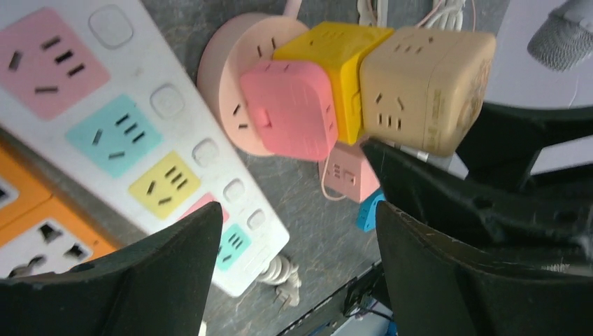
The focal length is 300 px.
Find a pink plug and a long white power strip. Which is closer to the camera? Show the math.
Pink plug: pixel (287, 87), depth: about 17.5 cm
Long white power strip: pixel (103, 108), depth: about 14.4 cm
Comparison: 14.4 < 17.5
Closer: long white power strip
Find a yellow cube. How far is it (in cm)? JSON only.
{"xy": [336, 43], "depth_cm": 18.6}
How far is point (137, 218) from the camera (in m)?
0.178
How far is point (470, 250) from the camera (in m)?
0.087
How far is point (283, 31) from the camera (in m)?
0.200
